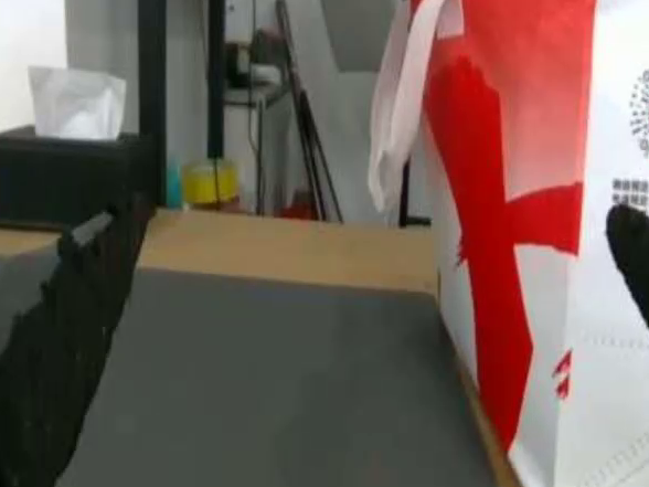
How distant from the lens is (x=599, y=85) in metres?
0.278

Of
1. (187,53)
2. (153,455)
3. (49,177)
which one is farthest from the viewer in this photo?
(187,53)

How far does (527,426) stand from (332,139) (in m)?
3.042

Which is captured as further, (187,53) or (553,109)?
(187,53)

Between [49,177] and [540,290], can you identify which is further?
[49,177]

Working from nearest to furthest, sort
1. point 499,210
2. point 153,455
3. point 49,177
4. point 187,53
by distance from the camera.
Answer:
1. point 499,210
2. point 153,455
3. point 49,177
4. point 187,53

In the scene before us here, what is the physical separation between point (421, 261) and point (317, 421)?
14.28 inches

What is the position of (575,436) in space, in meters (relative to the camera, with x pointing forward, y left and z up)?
(0.307, -0.144, -0.083)

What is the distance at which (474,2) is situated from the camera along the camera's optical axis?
12.74 inches

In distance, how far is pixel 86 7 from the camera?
0.899 metres

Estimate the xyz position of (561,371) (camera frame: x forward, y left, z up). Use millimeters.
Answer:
(305, -135, -55)

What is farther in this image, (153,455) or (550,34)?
(153,455)

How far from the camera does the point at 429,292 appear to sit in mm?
674

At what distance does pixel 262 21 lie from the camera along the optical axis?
10.023ft

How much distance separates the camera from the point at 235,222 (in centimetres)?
87.8

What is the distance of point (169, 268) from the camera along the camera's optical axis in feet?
2.289

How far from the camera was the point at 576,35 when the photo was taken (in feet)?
0.908

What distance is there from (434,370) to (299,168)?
2.779 metres

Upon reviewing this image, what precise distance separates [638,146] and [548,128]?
0.151 feet

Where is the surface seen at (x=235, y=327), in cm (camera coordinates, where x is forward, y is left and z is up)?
(58.0, 9.6, -6.7)

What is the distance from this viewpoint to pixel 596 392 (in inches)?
11.87

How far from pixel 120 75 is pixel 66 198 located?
13.75 inches

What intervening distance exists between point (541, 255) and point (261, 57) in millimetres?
2447
